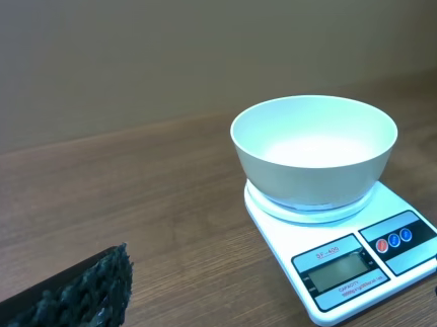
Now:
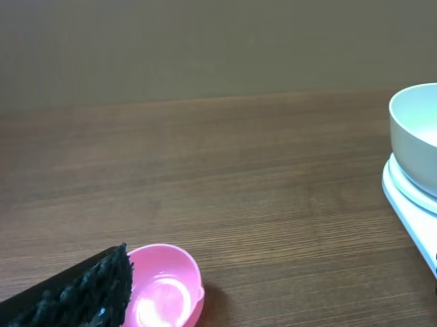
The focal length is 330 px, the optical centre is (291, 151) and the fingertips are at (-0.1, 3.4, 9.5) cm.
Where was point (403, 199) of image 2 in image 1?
[260, 213]
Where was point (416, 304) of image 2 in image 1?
[274, 311]
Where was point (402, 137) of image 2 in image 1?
[241, 157]
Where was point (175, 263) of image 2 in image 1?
out of view
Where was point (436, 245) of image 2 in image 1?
[289, 250]
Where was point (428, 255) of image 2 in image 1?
[282, 262]
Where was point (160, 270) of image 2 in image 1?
out of view
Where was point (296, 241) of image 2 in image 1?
[158, 278]
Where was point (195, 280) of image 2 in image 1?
out of view
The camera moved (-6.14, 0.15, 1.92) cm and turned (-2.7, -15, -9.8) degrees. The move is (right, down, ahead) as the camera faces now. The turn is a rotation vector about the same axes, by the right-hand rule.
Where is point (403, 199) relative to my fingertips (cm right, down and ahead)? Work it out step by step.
Match in image 1: (260, 213)
Lens distortion: small
Without the rotation = (260, 213) rotated by (2.7, 15, 9.8) degrees = (338, 199)
Disparity in x = 338 - 403 = -65 px
Pixels from centre = 338 - 291 = 47 px
Depth = (focal length * move right - pixels from centre * move ahead) / disparity = (330 * (-6.14) - 47 * 1.92) / (-65) = (-2026.2 - 90.24) / (-65) = -2116.44 / (-65) = 32.6 cm
Right of the camera ≈ 11.1 cm
Down from the camera ≈ 4.9 cm
From the fingertips = (right, down, depth) - fingertips = (11.1, 4.9, 32.6) - (-0.1, 3.4, 9.5) = (11.2, 1.5, 23.1) cm
Would the fingertips close on that exact spot? no
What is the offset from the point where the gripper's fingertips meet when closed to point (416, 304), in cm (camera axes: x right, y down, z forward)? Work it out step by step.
Match in image 1: (274, 311)
Lens distortion: small
Without the rotation = (274, 311) rotated by (2.7, 15, 9.8) degrees = (335, 296)
Disparity in x = 335 - 416 = -81 px
Pixels from centre = 335 - 291 = 44 px
Depth = (focal length * move right - pixels from centre * move ahead) / disparity = (330 * (-6.14) - 44 * 1.92) / (-81) = (-2026.2 - 84.48) / (-81) = -2110.68 / (-81) = 26.1 cm
Right of the camera ≈ 9.9 cm
Down from the camera ≈ 12.2 cm
From the fingertips = (right, down, depth) - fingertips = (9.9, 12.2, 26.1) - (-0.1, 3.4, 9.5) = (10.0, 8.8, 16.6) cm
Would the fingertips close on that exact spot? no
